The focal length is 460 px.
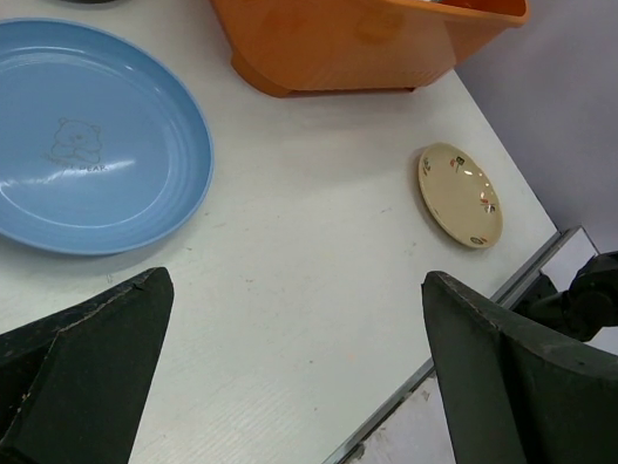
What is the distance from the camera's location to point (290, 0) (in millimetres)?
392

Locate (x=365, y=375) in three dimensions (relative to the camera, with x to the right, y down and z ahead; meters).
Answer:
(0.051, 0.130, 0.418)

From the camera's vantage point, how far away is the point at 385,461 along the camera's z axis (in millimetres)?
391

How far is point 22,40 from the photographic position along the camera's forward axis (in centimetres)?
34.8

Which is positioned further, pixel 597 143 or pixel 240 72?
pixel 597 143

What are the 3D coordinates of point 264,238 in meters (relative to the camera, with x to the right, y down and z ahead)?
(-0.040, 0.006, 0.416)

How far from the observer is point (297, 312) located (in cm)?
40.4

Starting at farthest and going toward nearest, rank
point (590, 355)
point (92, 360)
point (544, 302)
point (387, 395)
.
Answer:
point (544, 302) → point (387, 395) → point (92, 360) → point (590, 355)

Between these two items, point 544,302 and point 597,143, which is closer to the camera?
point 544,302

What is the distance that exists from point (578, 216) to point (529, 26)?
32.1 cm

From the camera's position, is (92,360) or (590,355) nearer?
(590,355)

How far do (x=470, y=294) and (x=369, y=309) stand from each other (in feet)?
1.117

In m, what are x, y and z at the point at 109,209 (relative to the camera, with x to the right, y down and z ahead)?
(-0.150, -0.017, 0.347)

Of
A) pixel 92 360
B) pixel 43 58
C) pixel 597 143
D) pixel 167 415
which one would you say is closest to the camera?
pixel 92 360

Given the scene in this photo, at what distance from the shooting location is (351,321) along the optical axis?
43.3cm

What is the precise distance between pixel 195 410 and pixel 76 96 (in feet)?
0.855

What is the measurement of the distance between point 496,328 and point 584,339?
0.502 meters

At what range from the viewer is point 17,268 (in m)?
0.299

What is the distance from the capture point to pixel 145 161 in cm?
37.8

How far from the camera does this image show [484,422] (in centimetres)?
9.6

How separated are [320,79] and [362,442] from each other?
0.351m

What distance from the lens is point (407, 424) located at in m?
0.419

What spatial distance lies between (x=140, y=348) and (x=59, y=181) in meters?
0.259
